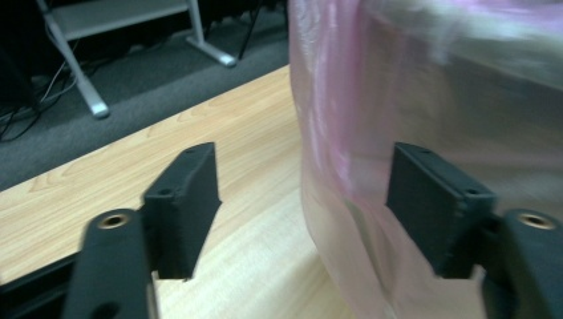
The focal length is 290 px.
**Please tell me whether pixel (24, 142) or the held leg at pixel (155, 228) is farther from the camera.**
can't see any held leg

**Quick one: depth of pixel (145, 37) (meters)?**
1.90

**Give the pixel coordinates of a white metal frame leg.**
(73, 67)

